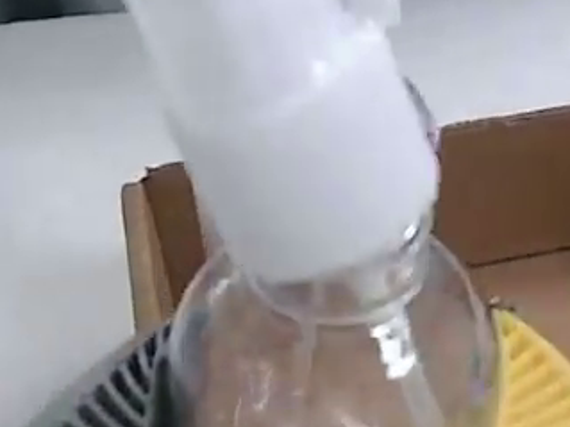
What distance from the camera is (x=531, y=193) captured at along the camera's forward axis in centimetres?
21.8

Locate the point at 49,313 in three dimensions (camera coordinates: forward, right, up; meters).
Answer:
(0.227, -0.066, -0.028)

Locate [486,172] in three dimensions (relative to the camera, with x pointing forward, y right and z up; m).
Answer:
(0.210, 0.053, 0.011)

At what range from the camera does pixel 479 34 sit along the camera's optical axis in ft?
1.074

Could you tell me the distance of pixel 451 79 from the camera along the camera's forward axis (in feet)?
1.002

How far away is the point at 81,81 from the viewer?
0.311 m

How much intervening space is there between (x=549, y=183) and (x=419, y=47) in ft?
0.401

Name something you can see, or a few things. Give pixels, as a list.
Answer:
- clear bottle (317, 388)

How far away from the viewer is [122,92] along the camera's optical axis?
1.003 ft

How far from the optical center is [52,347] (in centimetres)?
21.8

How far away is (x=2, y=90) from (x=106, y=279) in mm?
113

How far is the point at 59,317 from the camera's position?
22.5 centimetres

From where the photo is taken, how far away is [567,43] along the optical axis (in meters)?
0.321

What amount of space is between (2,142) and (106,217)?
5.8cm

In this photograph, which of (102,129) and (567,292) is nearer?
(567,292)
